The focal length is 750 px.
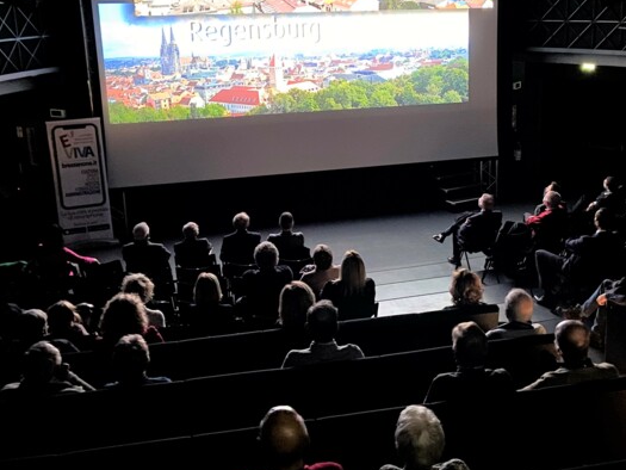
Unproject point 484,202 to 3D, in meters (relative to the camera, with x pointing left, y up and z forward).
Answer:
(-1.82, 0.34, 7.78)

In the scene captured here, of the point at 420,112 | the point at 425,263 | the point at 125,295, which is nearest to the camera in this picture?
the point at 125,295

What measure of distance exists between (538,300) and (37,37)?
6.76 meters

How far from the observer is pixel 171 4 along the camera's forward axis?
9.44m

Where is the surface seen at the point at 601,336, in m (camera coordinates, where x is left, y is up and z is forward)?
(-2.41, -0.86, 6.08)

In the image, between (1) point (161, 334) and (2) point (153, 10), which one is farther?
(2) point (153, 10)

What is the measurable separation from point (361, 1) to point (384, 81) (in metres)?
1.15

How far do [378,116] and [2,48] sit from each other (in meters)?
4.76

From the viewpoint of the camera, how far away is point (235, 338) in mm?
4792

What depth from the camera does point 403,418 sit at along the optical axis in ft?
9.44

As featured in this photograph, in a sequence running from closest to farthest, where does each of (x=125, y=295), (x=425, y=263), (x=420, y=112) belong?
(x=125, y=295), (x=425, y=263), (x=420, y=112)

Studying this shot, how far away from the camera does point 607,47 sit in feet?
32.6

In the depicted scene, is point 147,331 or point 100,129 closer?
point 147,331

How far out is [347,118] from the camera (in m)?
10.4

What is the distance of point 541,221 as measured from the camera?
7.53 m

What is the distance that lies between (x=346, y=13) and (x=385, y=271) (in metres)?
3.67

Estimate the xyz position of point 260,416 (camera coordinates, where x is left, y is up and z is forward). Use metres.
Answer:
(0.26, -0.94, 4.03)

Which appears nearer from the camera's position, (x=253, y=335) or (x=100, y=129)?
(x=253, y=335)

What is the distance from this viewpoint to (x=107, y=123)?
9753 mm

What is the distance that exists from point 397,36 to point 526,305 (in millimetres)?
6615

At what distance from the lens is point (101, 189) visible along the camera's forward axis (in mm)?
9764

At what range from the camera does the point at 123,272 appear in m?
6.98

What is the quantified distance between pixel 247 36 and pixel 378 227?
10.3ft
